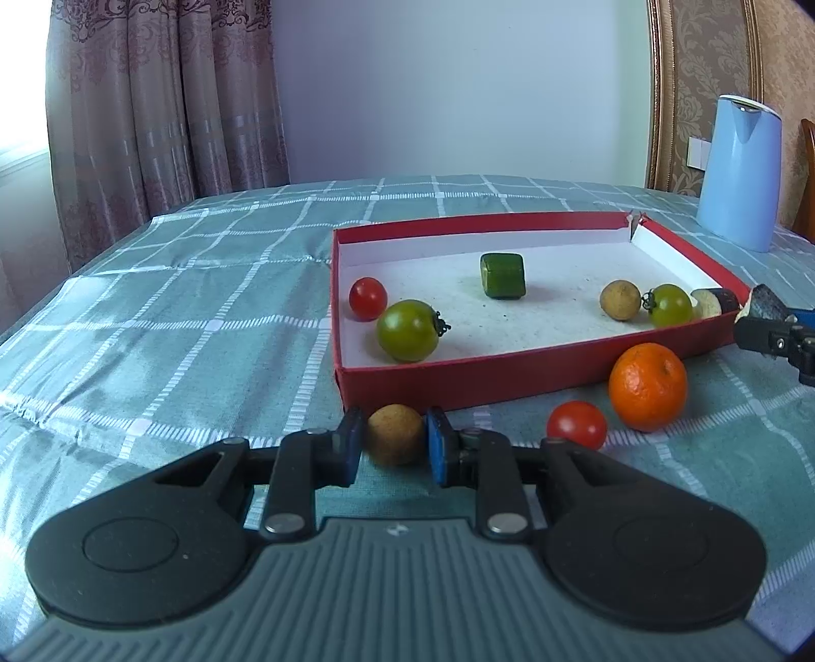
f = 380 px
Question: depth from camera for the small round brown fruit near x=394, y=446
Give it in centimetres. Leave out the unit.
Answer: 13.9

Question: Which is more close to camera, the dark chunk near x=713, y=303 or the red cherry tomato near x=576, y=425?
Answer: red cherry tomato

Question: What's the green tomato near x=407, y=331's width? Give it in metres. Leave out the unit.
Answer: 0.035

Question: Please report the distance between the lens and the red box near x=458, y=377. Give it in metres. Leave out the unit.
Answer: 0.167

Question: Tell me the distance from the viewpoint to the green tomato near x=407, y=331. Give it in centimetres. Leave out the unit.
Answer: 19.9

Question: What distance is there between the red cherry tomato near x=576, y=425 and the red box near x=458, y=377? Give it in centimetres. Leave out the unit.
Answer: 5.7

